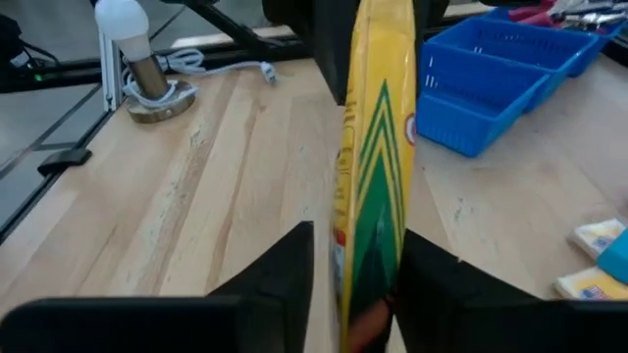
[request] distance from camera to the spot at pixel (444, 132)?
[reply] 0.318 m
[request] Along the viewing direction, how far away is the spot at pixel (435, 305)?
[reply] 0.067 m
[request] Which sits in front relative to the camera, the spot at pixel (385, 144) or the spot at pixel (587, 133)?
[reply] the spot at pixel (385, 144)
[request] Does the gap between the lens and the spot at pixel (191, 99) exceed 0.8 m?
[reply] no
[request] How much distance separates the camera from the spot at pixel (183, 125)?
[reply] 0.435 m
[request] How far away does the spot at pixel (541, 31) sit from the point where this was shot?
[reply] 0.390 m
[request] how far apart the spot at pixel (183, 125) and the spot at pixel (191, 99)
[reply] 0.060 m
[request] how far apart the spot at pixel (385, 144) and the spot at pixel (587, 133)
[reply] 0.370 m
